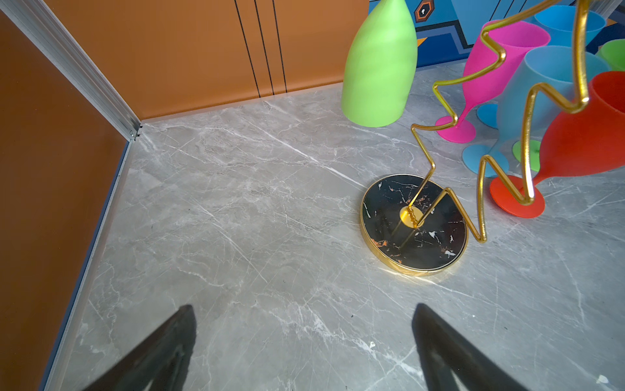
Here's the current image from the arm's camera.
How far off is pixel (x=483, y=288) from whoever took this picture? Answer: approximately 30cm
Which of these two is further from the camera: pixel (x=348, y=116), pixel (x=396, y=137)? Answer: pixel (x=396, y=137)
Which of these two is further from the camera: pixel (x=192, y=98), pixel (x=302, y=311)? Answer: pixel (x=192, y=98)
In this picture, how far from the camera is pixel (x=426, y=345)? Answer: approximately 9cm
Between pixel (x=153, y=190) and pixel (x=192, y=98), how far is it? Answer: approximately 26cm
